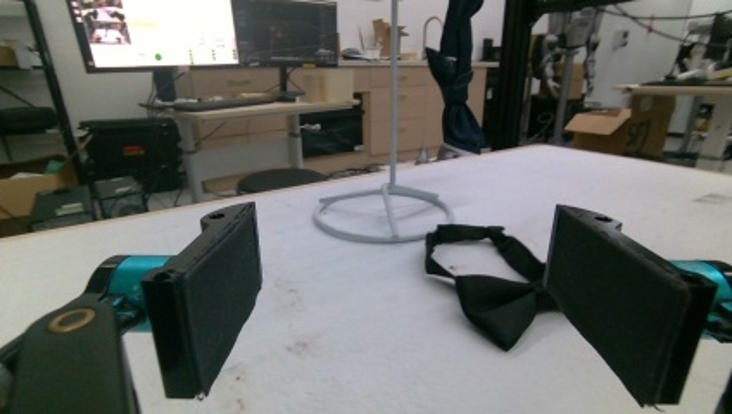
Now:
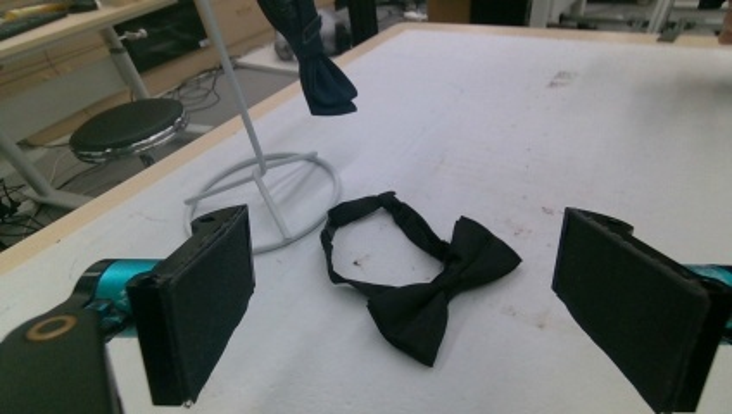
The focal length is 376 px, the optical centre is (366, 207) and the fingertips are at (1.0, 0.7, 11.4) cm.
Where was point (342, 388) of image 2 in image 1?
[411, 339]
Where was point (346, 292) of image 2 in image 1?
[438, 282]
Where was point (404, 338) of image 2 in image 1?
[485, 317]
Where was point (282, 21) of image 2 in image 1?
[442, 75]
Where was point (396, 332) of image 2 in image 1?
[478, 310]
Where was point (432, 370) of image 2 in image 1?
[507, 354]
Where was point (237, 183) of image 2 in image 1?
[368, 193]
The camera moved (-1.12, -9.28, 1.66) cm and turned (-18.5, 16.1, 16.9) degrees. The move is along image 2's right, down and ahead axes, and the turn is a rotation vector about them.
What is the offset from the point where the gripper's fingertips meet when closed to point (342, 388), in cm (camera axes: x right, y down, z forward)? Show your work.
Same point in image 1: (411, 339)
Lens distortion: small
Corrected for the turn = (411, 339) rotated by (18.5, -16.1, -16.9) degrees = (323, 211)
Shift in y = 211 - 388 = -177 px
Pixels from centre = 211 - 207 = 4 px
Depth = (focal length · move down - pixels from centre · move ahead) / shift = (376 · (-9.28) - 4 · 1.66) / (-177) = (-3489.28 - 6.64) / (-177) = -3495.92 / (-177) = 19.8 cm
Right of the camera ≈ -1.3 cm
Down from the camera ≈ 9.7 cm
From the fingertips = (right, down, depth) - fingertips = (-1.3, 9.7, 19.8) - (1.0, 0.7, 11.4) = (-2.3, 9.0, 8.4) cm
Between the fingers? no
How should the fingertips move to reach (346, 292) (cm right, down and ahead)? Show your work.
Same point in image 1: (438, 282)
Lens distortion: small
Corrected for the turn = (438, 282) rotated by (18.5, -16.1, -16.9) degrees = (332, 152)
Shift in y = 152 - 292 = -140 px
Pixels from centre = 152 - 207 = -55 px
Depth = (focal length · move down - pixels from centre · move ahead) / shift = (376 · (-9.28) - (-55) · 1.66) / (-140) = (-3489.28 - (-91.3)) / (-140) = -3397.98 / (-140) = 24.3 cm
Right of the camera = (x - centre x) · depth / focal length = (346 - 366) · 24.3 / 376 = -1.3 cm
Down from the camera = (y - centre y) · depth / focal length = (292 - 207) · 24.3 / 376 = 5.5 cm
From the fingertips = (right, down, depth) - fingertips = (-1.3, 5.5, 24.3) - (1.0, 0.7, 11.4) = (-2.3, 4.8, 12.9) cm
Between the fingers? no
